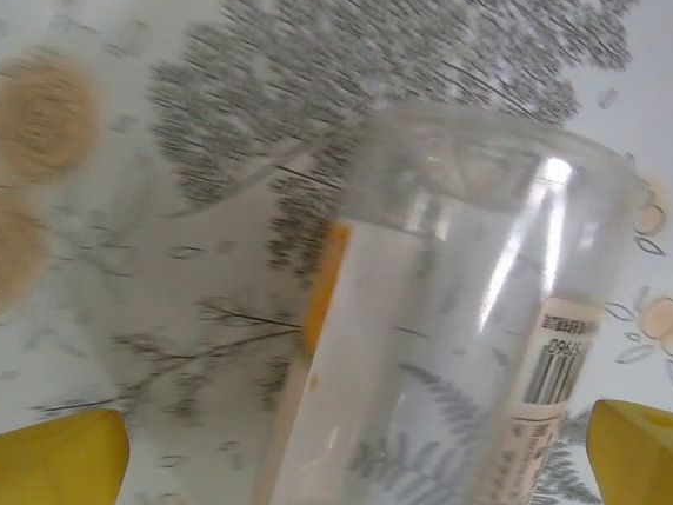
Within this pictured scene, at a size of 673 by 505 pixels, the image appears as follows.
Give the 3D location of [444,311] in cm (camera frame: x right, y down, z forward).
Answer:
(3.1, 1.7, 13.3)

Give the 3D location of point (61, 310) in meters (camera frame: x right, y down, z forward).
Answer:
(-0.078, 0.016, 0.130)

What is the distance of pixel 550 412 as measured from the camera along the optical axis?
0.446 feet

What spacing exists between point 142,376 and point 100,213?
0.05 m

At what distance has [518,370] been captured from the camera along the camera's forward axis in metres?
0.14

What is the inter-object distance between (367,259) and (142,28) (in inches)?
3.36

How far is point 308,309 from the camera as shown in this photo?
0.429 ft

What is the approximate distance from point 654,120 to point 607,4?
34mm

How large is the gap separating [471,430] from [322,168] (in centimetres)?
9.0

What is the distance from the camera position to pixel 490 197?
0.415 ft

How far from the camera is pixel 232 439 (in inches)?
5.33

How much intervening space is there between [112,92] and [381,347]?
10.2cm

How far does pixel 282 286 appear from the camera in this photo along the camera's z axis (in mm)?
130

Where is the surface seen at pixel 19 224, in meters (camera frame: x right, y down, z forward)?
(-0.087, -0.008, 0.127)

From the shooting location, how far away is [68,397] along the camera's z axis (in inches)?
5.24

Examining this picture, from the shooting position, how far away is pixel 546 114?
4.90 inches

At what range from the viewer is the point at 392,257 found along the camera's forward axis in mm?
130

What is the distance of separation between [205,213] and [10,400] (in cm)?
8.0
